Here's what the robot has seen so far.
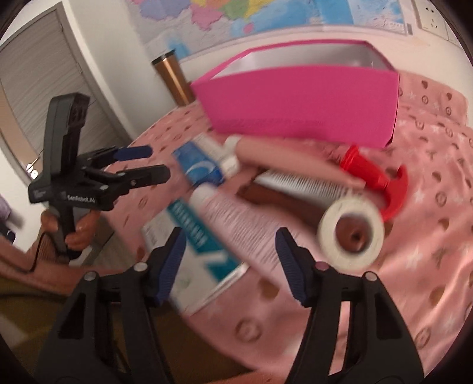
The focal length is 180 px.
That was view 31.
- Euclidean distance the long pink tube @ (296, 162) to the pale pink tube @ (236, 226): 3.2 inches
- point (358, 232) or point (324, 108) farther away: point (324, 108)
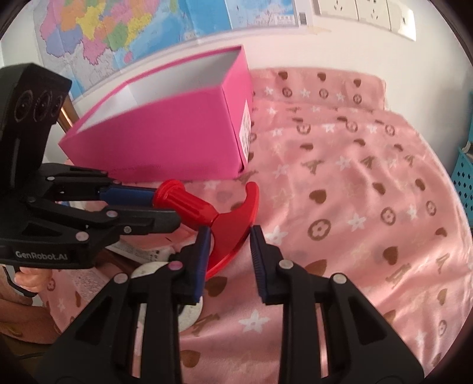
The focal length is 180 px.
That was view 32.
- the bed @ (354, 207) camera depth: 5.6 inches
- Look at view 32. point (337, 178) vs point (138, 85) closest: point (337, 178)
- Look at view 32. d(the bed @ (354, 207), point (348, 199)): 0.4 inches
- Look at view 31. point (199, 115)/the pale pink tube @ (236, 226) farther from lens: point (199, 115)
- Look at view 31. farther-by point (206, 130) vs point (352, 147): 8.0 inches
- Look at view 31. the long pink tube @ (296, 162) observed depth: 6.5 inches
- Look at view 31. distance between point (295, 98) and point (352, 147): 3.6 inches
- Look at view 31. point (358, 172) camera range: 5.8 inches
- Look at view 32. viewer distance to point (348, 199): 5.9 inches
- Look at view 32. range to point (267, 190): 7.1 inches
